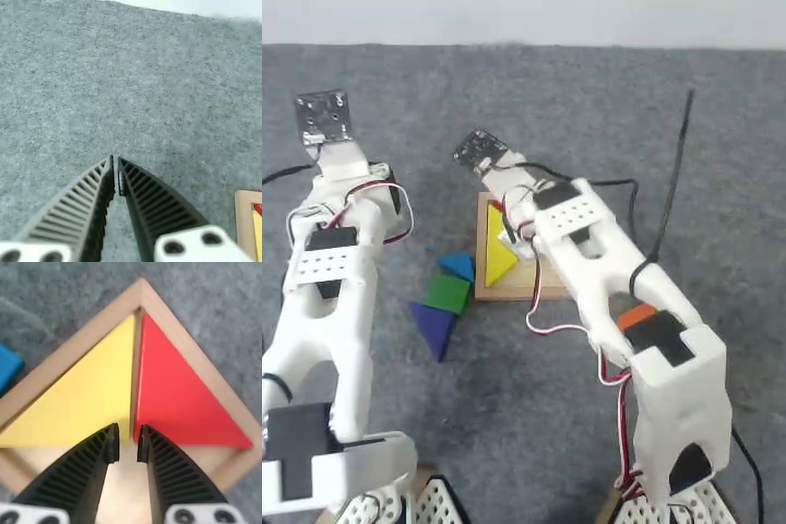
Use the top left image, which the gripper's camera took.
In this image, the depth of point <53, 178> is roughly 20.1 cm.
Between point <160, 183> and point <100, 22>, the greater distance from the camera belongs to point <100, 22>.
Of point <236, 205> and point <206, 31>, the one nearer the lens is point <236, 205>.
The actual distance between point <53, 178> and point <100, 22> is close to 18.4 cm.
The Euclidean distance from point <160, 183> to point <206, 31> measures 23.4 cm.
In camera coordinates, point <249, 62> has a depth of 25.9 cm.
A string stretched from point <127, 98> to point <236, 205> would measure 13.3 cm.
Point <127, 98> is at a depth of 23.8 cm.
